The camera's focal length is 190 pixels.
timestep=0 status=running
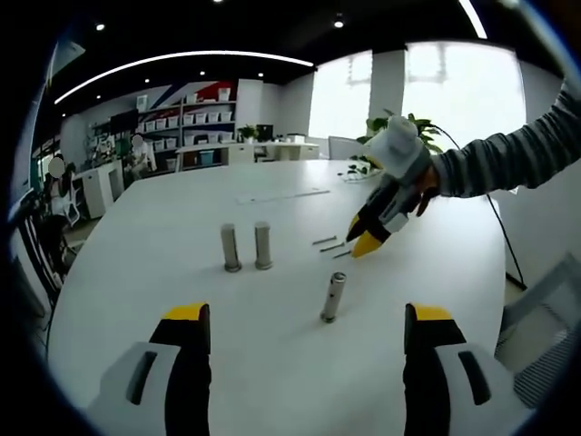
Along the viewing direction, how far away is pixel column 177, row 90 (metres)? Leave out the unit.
3.590
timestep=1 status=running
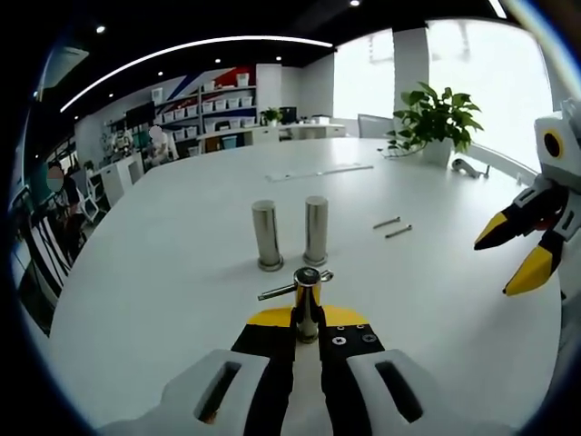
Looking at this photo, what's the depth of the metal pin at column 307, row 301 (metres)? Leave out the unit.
0.095
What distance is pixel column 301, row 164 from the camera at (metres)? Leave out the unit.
0.517
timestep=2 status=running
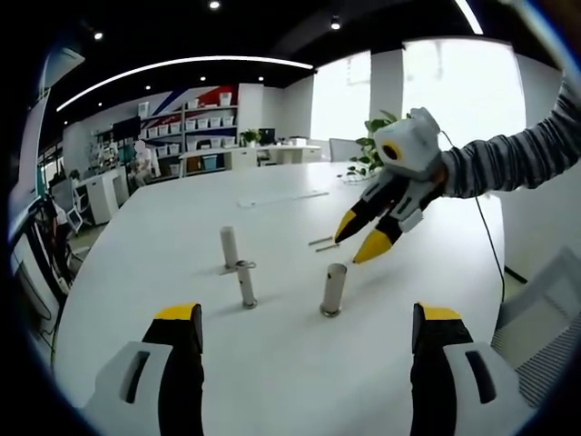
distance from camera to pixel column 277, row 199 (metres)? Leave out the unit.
0.567
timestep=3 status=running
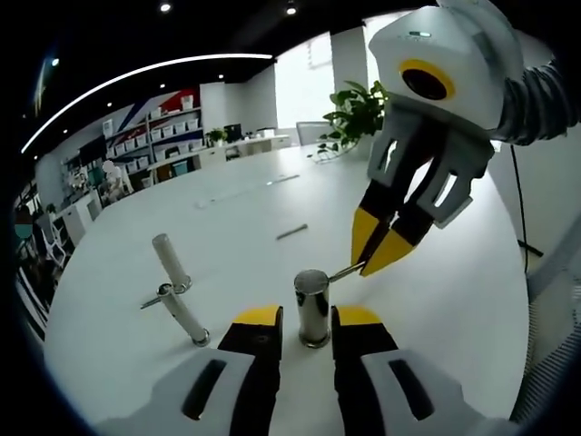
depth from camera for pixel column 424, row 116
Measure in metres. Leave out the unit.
0.093
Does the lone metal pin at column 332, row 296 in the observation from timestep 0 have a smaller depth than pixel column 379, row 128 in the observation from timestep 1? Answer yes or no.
yes
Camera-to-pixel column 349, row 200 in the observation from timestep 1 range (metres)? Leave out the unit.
0.317
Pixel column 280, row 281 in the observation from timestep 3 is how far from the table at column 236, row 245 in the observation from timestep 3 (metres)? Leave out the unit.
0.095
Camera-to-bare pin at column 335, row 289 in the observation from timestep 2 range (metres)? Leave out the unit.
0.187
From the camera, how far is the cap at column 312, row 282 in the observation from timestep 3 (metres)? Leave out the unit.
0.103
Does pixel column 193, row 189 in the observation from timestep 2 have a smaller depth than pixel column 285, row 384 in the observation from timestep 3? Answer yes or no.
no
